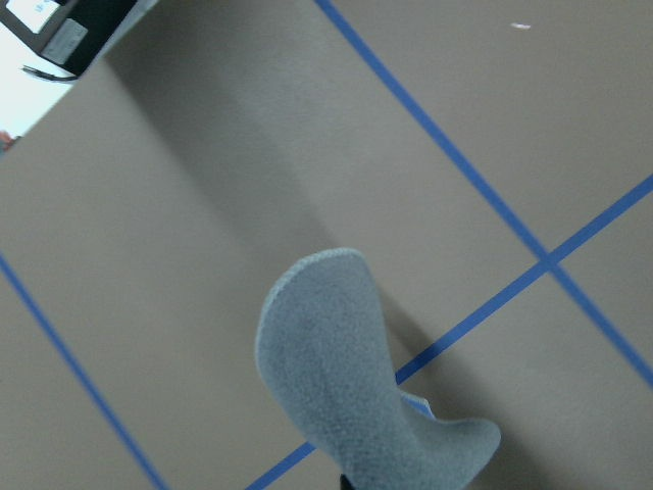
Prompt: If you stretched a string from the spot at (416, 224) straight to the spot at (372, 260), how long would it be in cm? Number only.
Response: 4.8

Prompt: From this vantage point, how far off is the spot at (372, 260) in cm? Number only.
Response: 40.2

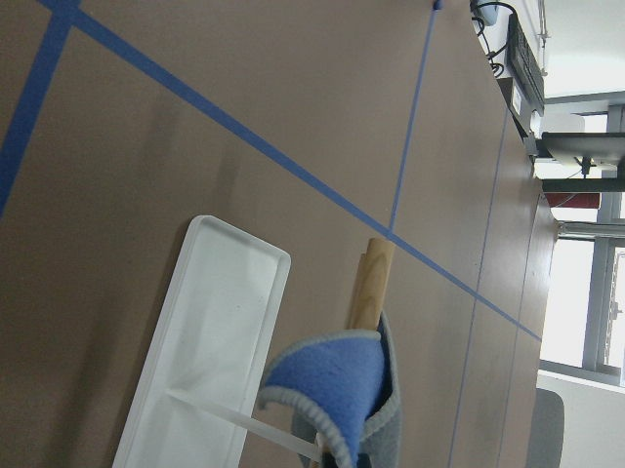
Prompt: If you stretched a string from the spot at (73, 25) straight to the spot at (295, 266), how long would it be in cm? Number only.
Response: 24.4

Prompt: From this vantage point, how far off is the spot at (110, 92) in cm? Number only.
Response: 25.8

